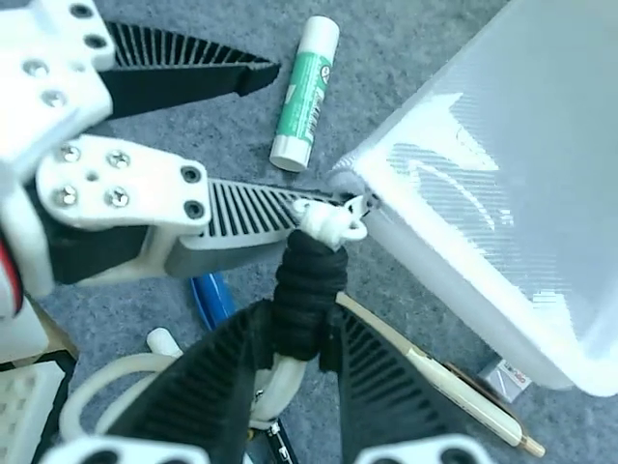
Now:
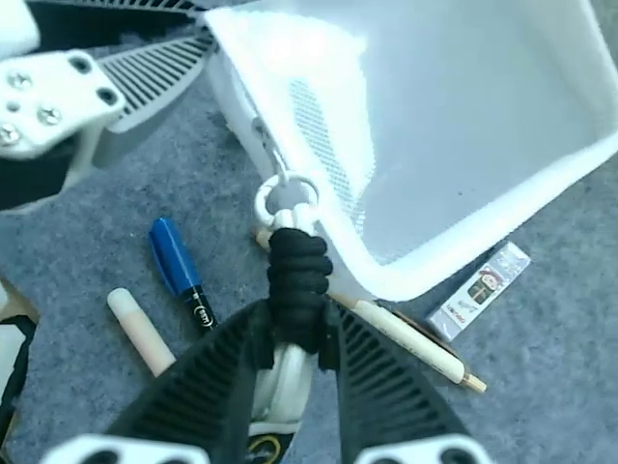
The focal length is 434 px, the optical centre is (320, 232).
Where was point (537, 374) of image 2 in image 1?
[599, 437]
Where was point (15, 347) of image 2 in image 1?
[55, 384]
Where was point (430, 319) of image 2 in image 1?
[486, 377]
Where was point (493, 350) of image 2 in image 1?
[552, 409]
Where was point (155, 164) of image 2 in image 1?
hidden
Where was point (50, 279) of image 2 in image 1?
[89, 314]
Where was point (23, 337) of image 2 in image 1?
[63, 374]
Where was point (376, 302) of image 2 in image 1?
[425, 351]
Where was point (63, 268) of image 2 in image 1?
[101, 303]
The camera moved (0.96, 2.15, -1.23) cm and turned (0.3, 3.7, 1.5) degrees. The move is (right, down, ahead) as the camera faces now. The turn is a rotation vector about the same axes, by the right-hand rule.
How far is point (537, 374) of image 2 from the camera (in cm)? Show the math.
Same point in image 1: (599, 437)
Lens distortion: small
Without the rotation = (599, 437) rotated by (-0.3, -3.7, -1.5) degrees = (567, 425)
Parallax in y = 425 - 374 = 51 px
Pixels from centre = 425 - 232 = 193 px
Depth = (focal length * move down - pixels from centre * move ahead) / parallax = (434 * 2.15 - 193 * (-1.23)) / 51 = (933.1 - (-237.39)) / 51 = 1170.49 / 51 = 23.0 cm
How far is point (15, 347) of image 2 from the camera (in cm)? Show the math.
Same point in image 1: (55, 384)
Lens distortion: small
Without the rotation = (55, 384) rotated by (-0.3, -3.7, -1.5) degrees = (19, 401)
Parallax in y = 401 - 347 = 54 px
Pixels from centre = 401 - 232 = 169 px
Depth = (focal length * move down - pixels from centre * move ahead) / parallax = (434 * 2.15 - 169 * (-1.23)) / 54 = (933.1 - (-207.87)) / 54 = 1140.97 / 54 = 21.1 cm
